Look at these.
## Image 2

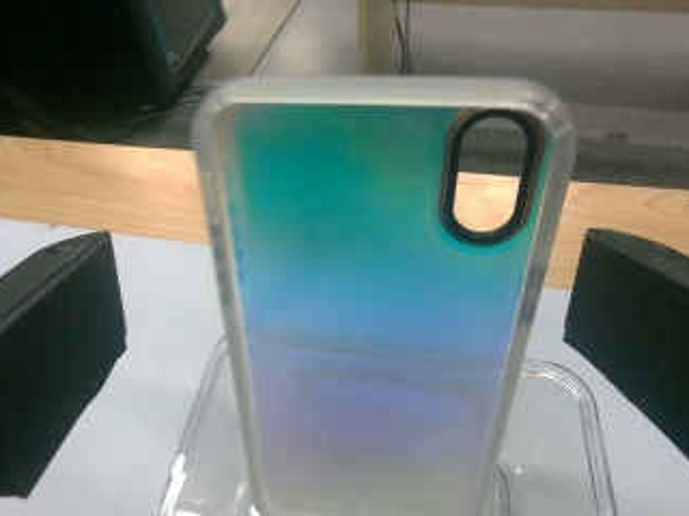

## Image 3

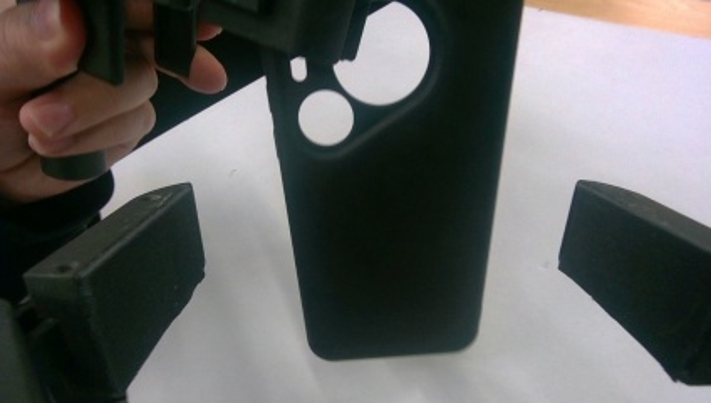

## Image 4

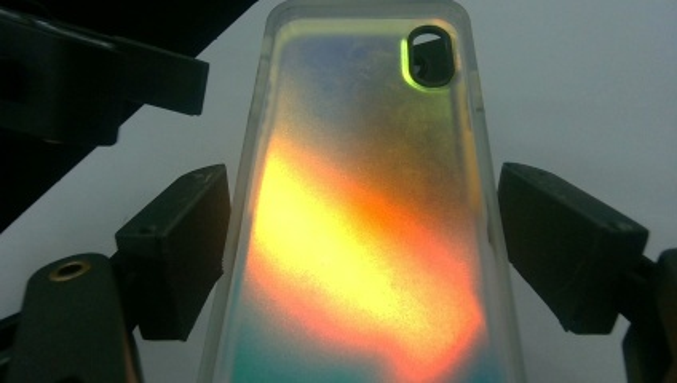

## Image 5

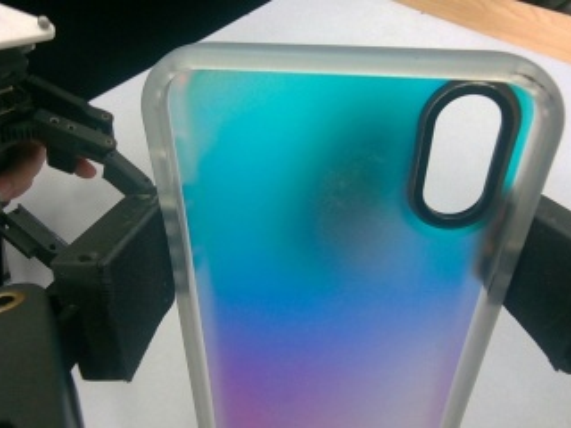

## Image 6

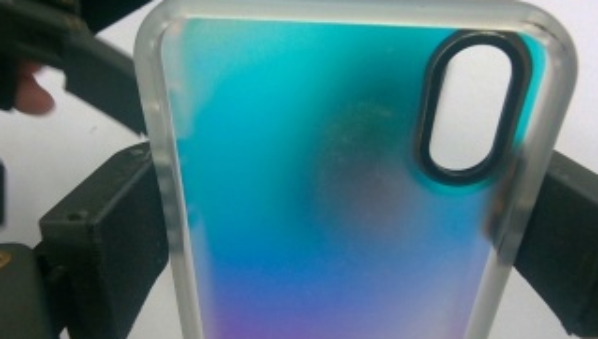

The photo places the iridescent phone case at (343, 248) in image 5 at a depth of 7.2 cm.
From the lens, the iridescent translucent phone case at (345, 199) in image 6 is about 7.2 cm away.
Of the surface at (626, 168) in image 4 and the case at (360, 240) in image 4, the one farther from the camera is the surface at (626, 168) in image 4.
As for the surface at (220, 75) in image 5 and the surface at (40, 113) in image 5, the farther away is the surface at (40, 113) in image 5.
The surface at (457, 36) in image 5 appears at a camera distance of 39.1 cm.
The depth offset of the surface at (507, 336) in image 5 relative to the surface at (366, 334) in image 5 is 13.3 cm.
